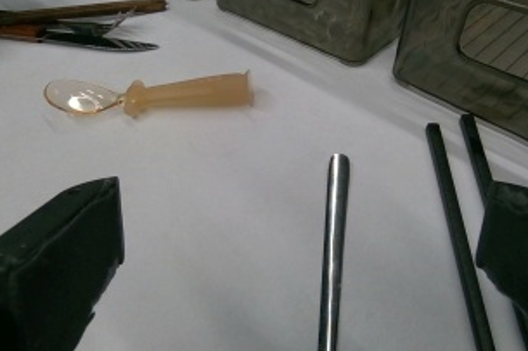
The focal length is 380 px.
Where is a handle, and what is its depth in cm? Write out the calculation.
Location: (222, 89)
Edges: (126, 99), (248, 88)
Size in the image = √((248 − 126)² + (99 − 88)²) = 122 px
True size ≈ 7.5 cm
Distance = focal length × true size ÷ size in the image = 380 × 7.5 ÷ 122 = 23.4 cm
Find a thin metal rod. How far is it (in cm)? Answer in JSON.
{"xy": [338, 172], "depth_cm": 18.8}
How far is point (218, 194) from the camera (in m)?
0.186
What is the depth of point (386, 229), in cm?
16.4
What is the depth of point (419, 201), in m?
0.172
